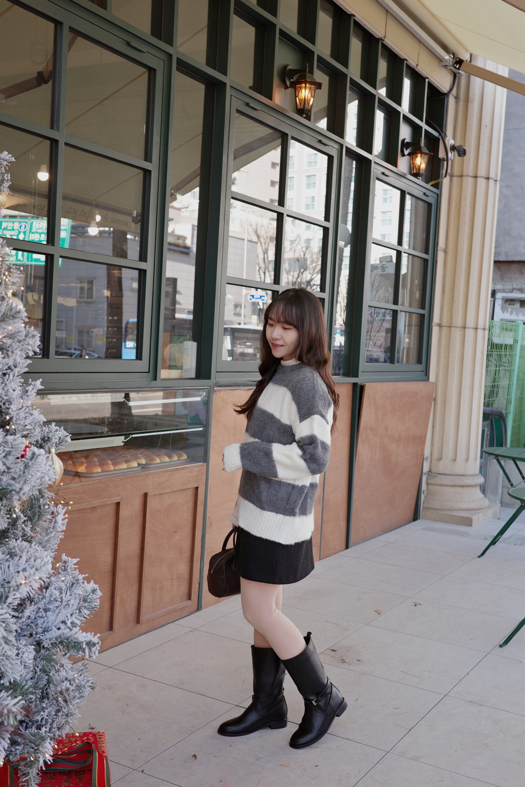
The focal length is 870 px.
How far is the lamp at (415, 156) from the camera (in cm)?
639.9
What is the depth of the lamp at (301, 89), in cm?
483.6
